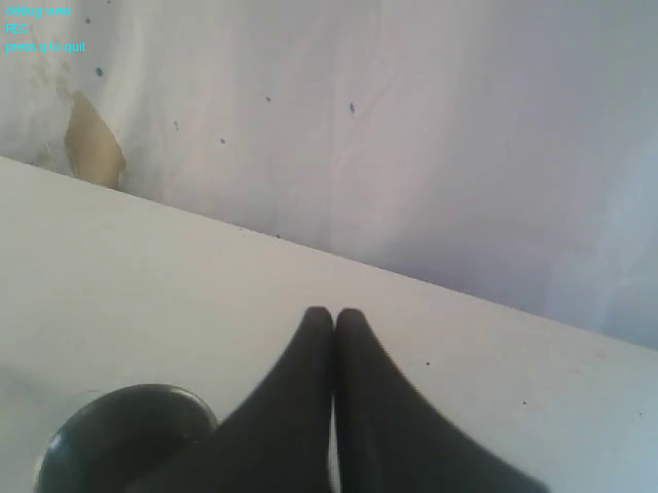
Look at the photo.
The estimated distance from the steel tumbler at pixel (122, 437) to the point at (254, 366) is seven inches.
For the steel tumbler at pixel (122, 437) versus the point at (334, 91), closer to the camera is the steel tumbler at pixel (122, 437).
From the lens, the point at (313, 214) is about twenty-five inches away.
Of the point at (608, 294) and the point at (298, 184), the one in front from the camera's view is the point at (608, 294).
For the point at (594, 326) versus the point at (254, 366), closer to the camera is the point at (254, 366).
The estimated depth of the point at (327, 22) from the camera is twenty inches.
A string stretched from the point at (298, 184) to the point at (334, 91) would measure five inches.
